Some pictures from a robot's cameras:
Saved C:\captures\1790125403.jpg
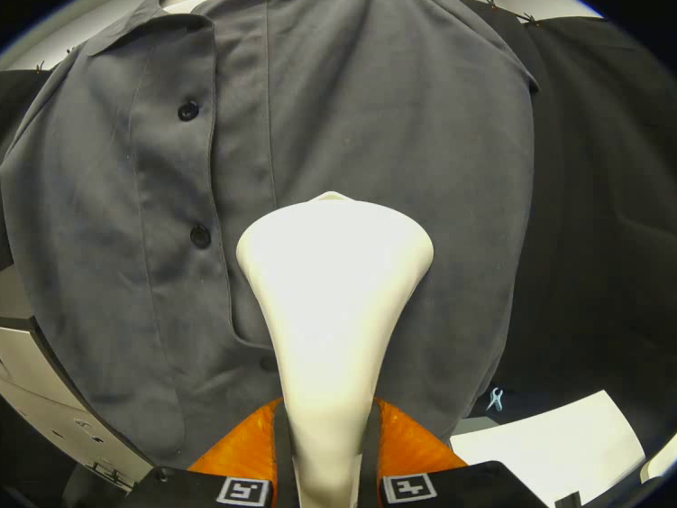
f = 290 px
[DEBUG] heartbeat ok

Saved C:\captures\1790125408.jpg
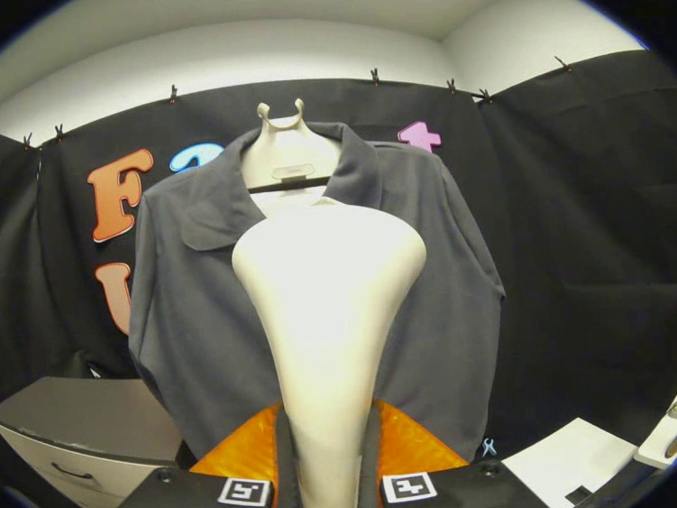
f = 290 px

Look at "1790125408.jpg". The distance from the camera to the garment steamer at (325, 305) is 5.0 inches.
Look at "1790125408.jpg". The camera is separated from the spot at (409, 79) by 43.5 inches.
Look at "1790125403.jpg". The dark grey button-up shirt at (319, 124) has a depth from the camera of 7.0 inches.
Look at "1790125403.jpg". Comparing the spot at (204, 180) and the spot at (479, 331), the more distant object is the spot at (479, 331).
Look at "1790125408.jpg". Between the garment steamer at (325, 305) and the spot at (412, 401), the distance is 11.0 inches.
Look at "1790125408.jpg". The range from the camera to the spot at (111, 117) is 31.3 inches.
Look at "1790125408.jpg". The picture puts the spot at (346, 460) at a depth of 3.7 inches.
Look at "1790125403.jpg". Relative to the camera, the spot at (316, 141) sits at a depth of 7.1 inches.
